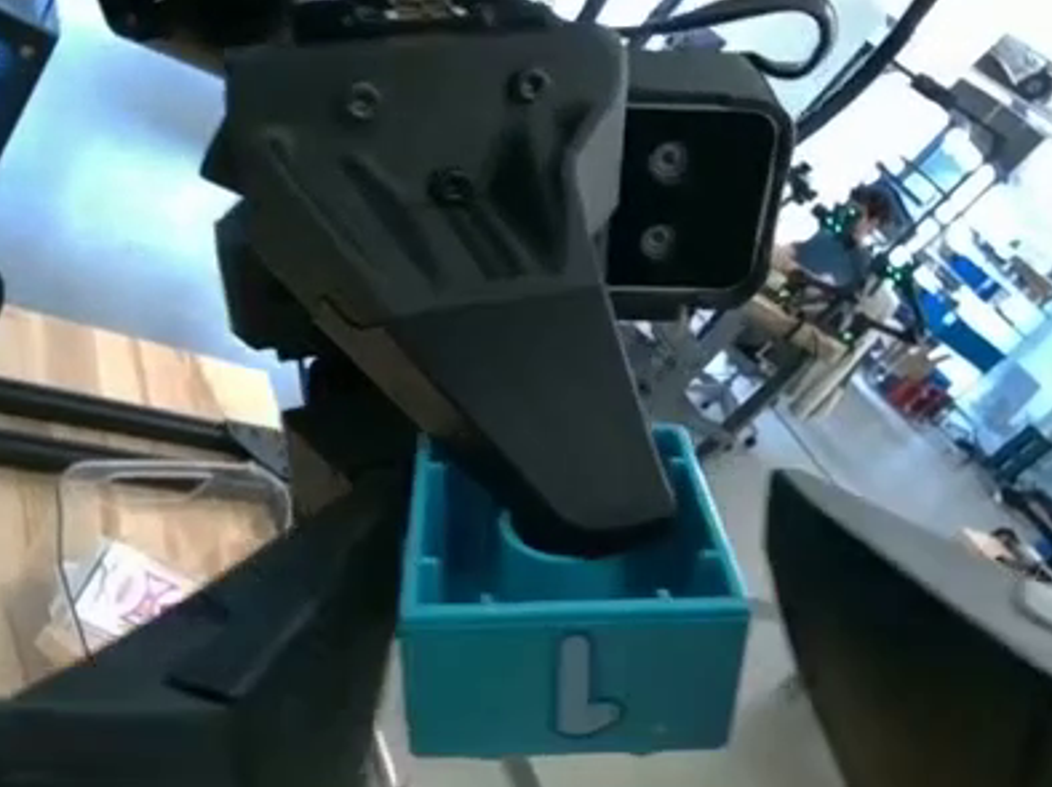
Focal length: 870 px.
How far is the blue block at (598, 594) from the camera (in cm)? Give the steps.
Real size ≈ 3.2 cm
Edge pixels: (401, 610), (742, 583)
Size in pixels = √((742 - 401)² + (610 - 583)²) = 342 px
Depth = focal length × real size / size in pixels = 870 × 3.2 / 342 = 8.1 cm
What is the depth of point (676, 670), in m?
0.082
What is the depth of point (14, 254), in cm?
209.2
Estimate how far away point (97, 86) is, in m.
3.023
